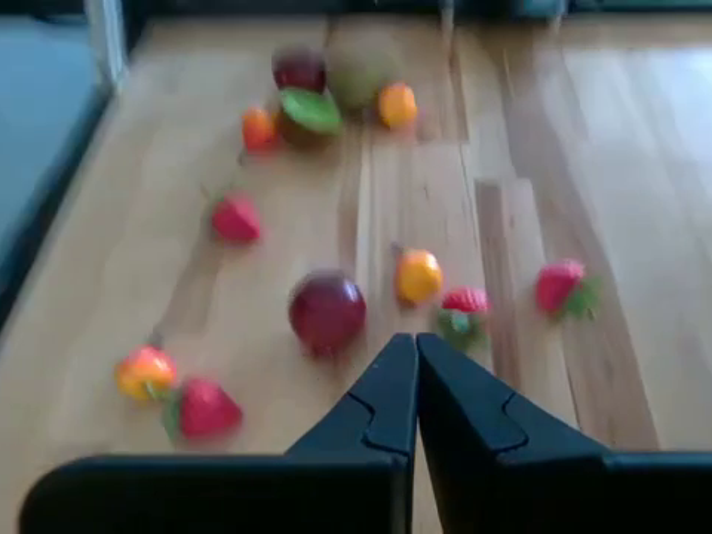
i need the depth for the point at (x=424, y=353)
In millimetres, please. 92 millimetres
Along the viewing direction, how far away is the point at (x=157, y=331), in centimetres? 31.6 centimetres
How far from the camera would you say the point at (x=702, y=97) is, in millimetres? 403 millimetres
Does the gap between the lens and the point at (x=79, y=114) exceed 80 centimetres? No
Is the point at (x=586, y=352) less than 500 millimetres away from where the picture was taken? Yes
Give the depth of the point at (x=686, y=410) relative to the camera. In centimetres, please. 26.7 centimetres
